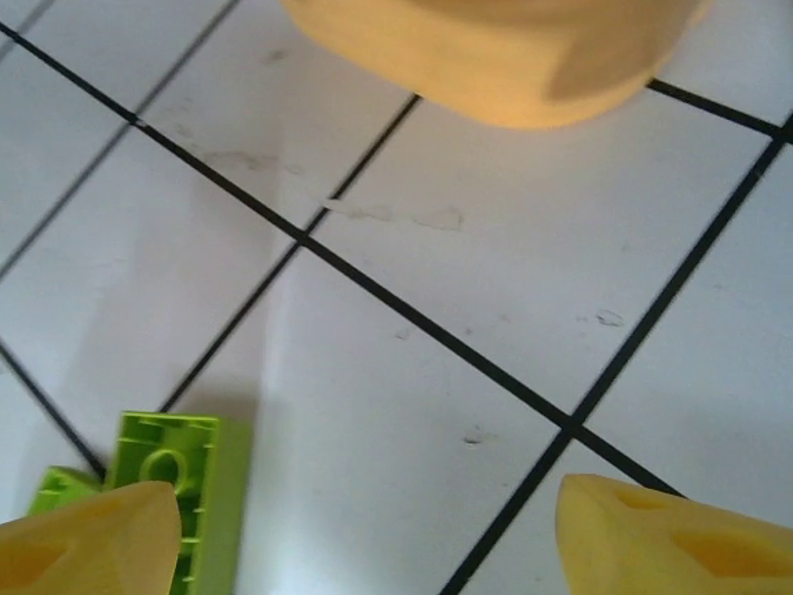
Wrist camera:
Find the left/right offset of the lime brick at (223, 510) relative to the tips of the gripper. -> That's 0.04 m left.
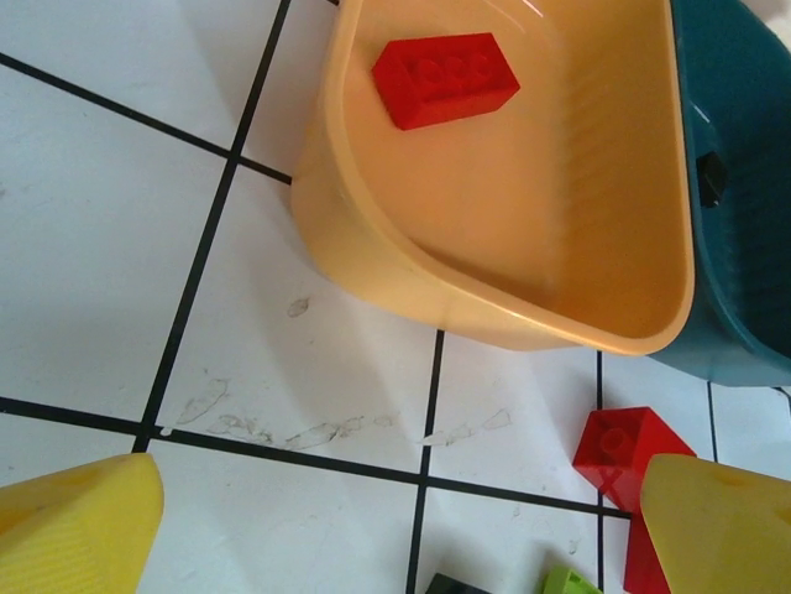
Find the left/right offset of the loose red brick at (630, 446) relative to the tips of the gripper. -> That's 0.10 m right.
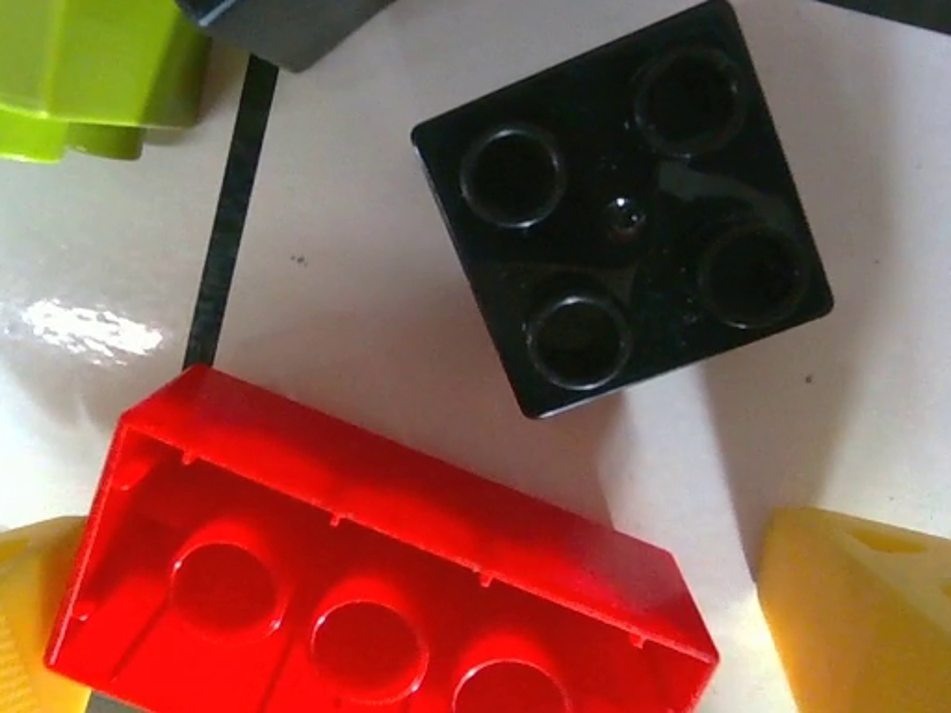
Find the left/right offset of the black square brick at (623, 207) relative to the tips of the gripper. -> That's 0.02 m right.
